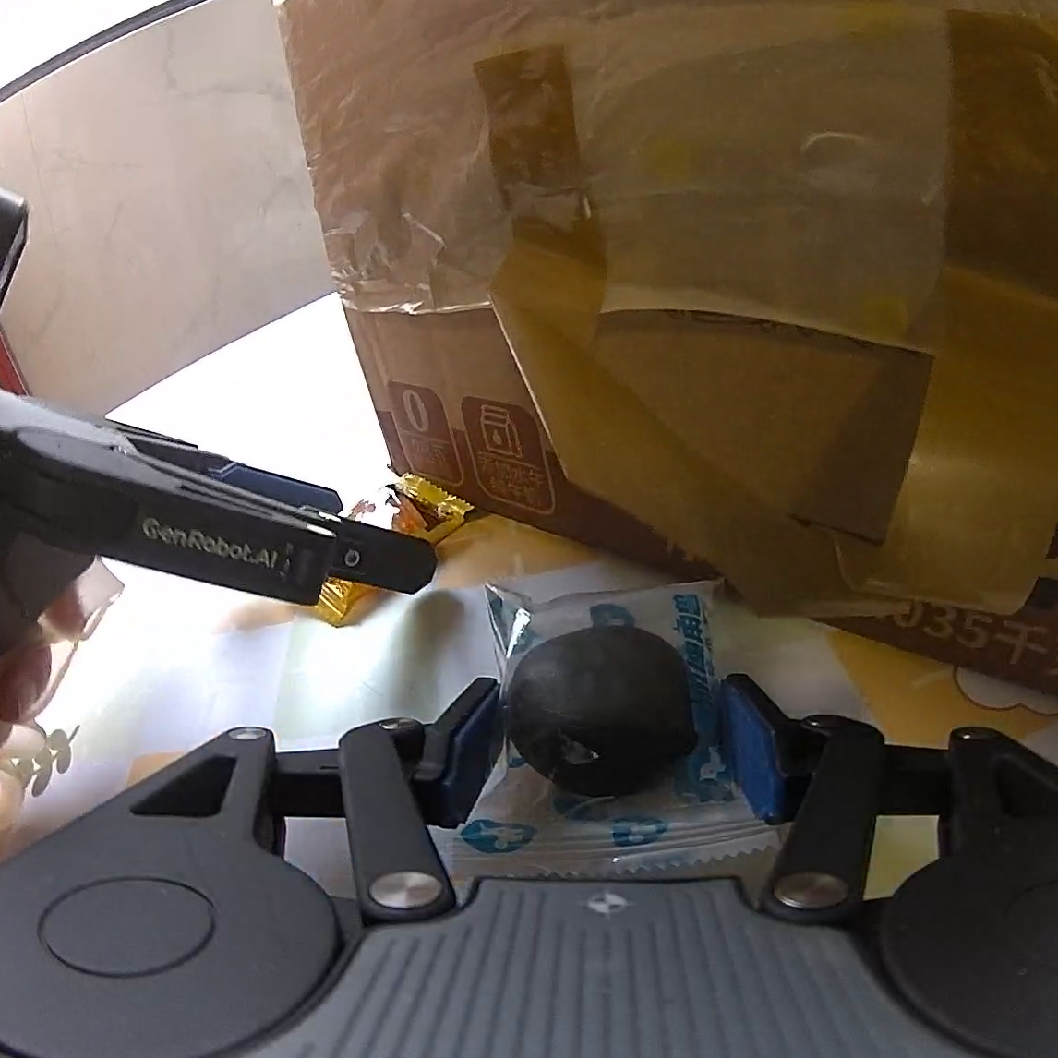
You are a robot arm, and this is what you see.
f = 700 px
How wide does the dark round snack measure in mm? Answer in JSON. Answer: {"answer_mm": 37}
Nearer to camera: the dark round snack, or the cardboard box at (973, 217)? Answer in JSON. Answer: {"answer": "cardboard box"}
